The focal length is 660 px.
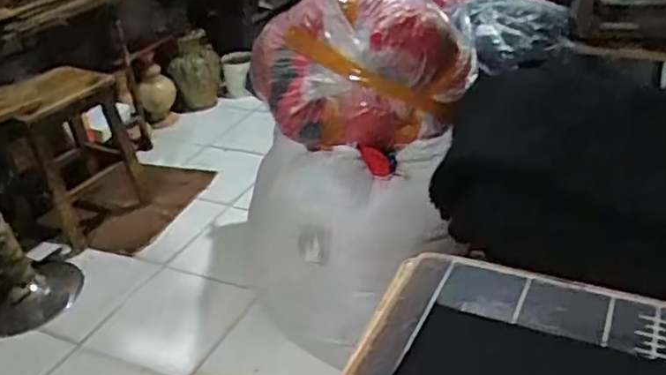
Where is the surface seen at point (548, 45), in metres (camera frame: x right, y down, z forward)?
(0.511, -0.337, 1.540)

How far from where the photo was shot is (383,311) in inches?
32.71

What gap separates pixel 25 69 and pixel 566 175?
87.85 inches

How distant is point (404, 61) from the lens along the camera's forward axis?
1.473m

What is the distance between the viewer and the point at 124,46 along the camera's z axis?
2.759m

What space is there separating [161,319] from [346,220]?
0.866 metres

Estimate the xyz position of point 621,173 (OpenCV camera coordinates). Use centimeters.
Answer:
(47.7, -2.3, 107.4)

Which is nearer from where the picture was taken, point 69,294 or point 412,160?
point 412,160

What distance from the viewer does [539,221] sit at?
1.075 meters

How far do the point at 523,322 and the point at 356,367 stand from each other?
0.205m

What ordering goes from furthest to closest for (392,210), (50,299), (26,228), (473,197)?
(26,228), (50,299), (392,210), (473,197)

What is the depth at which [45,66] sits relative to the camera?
2565 mm

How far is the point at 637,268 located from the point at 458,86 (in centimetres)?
57.5

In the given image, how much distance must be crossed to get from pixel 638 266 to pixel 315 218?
0.668m

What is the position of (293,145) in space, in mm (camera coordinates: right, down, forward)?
(-96, -103, 1597)

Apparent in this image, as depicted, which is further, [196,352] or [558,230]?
[196,352]

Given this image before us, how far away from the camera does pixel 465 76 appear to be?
1537 mm

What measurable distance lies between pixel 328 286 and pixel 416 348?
2.620 ft

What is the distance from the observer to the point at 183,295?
6.717 feet

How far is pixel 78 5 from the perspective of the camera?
2.217 m

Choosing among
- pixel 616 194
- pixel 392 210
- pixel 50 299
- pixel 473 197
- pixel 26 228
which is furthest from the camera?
pixel 26 228

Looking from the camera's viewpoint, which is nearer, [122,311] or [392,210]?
[392,210]

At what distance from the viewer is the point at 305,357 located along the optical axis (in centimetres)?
183.2
